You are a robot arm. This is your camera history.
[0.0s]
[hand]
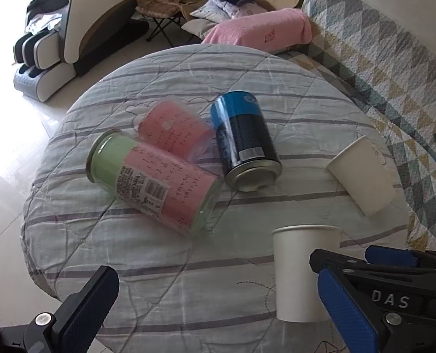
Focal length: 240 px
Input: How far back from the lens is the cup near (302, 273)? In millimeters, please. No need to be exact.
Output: 183
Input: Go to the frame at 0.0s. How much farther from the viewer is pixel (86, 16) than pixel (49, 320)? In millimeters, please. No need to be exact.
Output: 1052
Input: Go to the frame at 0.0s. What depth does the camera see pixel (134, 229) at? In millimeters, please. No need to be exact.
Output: 244
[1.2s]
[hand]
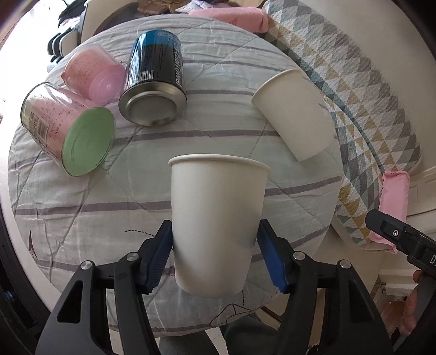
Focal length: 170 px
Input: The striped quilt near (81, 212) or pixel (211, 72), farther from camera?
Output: pixel (211, 72)
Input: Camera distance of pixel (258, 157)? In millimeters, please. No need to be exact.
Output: 174
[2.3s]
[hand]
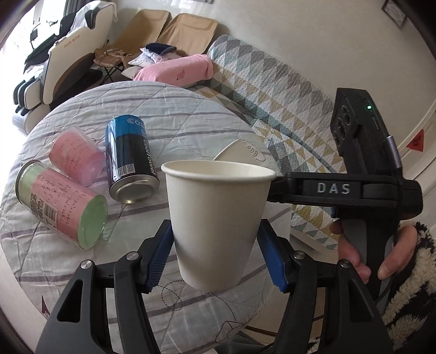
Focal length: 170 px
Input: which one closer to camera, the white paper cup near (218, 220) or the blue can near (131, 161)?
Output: white paper cup
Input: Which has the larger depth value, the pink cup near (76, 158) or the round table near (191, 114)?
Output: round table
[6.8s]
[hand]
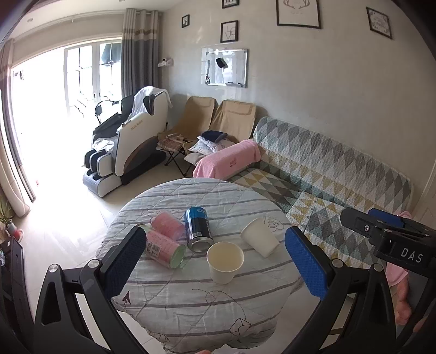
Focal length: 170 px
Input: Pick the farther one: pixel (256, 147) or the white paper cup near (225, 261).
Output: pixel (256, 147)
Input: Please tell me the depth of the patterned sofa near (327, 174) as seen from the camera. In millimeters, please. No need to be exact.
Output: 1097
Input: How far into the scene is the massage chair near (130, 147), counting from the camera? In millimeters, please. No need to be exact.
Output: 1664
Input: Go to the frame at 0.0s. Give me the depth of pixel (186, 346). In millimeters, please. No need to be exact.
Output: 187
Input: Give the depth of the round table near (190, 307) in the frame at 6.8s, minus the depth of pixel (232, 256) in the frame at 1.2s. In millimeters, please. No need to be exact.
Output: 180
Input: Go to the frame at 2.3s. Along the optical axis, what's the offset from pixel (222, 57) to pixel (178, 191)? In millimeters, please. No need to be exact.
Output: -910
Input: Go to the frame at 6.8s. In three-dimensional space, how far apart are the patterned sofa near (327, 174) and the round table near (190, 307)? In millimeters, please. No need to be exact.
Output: 1280
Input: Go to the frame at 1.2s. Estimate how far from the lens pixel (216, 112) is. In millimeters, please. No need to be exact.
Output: 180
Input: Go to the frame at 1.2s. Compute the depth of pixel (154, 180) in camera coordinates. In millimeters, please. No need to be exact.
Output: 149
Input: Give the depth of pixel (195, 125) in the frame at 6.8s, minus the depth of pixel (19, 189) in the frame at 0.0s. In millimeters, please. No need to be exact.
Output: 1086
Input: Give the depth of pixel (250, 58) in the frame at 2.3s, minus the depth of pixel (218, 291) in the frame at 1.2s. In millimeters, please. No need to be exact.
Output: 874
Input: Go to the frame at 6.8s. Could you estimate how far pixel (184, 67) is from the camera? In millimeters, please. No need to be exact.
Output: 1992
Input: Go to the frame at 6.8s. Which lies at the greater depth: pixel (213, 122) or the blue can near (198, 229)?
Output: pixel (213, 122)
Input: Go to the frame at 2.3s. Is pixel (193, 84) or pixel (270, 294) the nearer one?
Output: pixel (270, 294)
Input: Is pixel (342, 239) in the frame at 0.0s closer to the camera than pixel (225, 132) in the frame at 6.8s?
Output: yes
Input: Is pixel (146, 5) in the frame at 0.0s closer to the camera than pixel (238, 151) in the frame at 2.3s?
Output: no
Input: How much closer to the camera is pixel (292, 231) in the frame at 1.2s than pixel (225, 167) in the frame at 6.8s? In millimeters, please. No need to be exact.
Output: 1035
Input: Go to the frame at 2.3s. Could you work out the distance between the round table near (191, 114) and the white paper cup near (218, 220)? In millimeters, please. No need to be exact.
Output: 303
